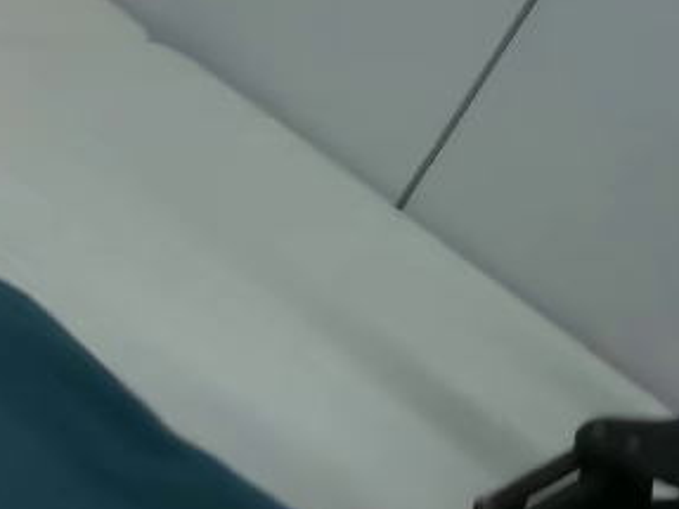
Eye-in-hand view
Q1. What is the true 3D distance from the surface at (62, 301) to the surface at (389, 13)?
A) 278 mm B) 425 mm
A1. B

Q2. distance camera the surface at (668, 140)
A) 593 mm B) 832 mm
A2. B

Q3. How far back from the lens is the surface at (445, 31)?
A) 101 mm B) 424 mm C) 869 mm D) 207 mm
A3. C

